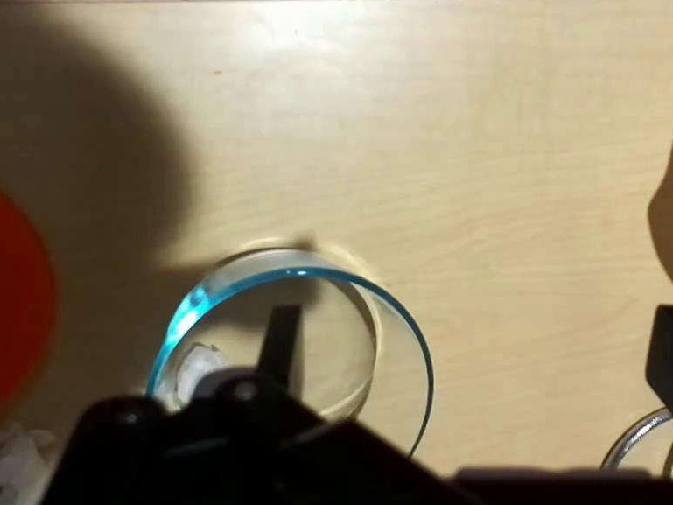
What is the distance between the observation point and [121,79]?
340 millimetres

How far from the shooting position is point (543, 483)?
0.094 m

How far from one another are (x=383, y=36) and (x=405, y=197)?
9.6 cm

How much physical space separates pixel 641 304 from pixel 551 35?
209 millimetres

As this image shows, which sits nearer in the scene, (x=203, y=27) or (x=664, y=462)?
(x=203, y=27)

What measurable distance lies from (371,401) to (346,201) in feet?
0.453

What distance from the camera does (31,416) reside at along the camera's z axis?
37.6cm

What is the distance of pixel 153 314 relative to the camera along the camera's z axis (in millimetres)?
378

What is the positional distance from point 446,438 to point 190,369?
19.3 cm

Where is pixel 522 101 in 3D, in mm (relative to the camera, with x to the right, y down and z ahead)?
(116, -94, 398)

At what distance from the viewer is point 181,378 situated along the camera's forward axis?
38.0cm

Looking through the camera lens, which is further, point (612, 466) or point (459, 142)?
point (612, 466)

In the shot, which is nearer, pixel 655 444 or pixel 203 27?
pixel 203 27

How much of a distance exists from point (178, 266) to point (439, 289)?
0.548 ft

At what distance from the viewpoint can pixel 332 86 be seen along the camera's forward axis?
1.206ft

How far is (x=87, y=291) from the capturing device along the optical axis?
1.197 ft

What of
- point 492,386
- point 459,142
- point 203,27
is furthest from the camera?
point 492,386

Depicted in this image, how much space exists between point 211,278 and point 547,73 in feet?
0.788

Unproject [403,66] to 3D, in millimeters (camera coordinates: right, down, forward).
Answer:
(39, -108, 374)

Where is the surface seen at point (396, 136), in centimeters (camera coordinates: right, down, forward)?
(3.6, -7.0, 38.5)

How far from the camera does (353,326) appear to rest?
412 mm

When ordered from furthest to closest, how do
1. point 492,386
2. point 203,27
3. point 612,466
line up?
1. point 612,466
2. point 492,386
3. point 203,27

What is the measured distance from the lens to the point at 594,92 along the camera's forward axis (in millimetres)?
407
